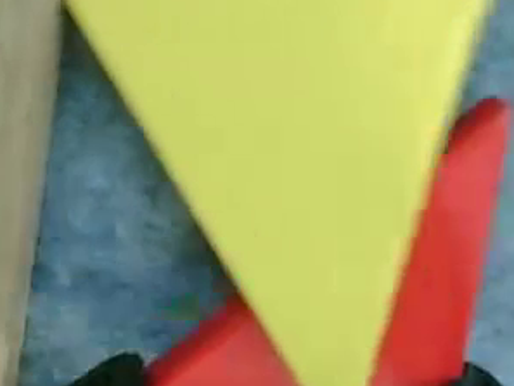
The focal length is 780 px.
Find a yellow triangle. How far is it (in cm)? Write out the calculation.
Location: (282, 25)
Edge pixels: (74, 14), (443, 133)
Apparent span = √((443 − 74)² + (133 − 14)²) = 388 px
Real span ≈ 4.5 cm
Distance from the camera = focal length × real span ÷ apparent span = 780 × 4.5 ÷ 388 = 9.0 cm
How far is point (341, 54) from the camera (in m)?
0.087
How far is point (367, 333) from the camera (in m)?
0.094
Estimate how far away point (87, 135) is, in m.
0.110
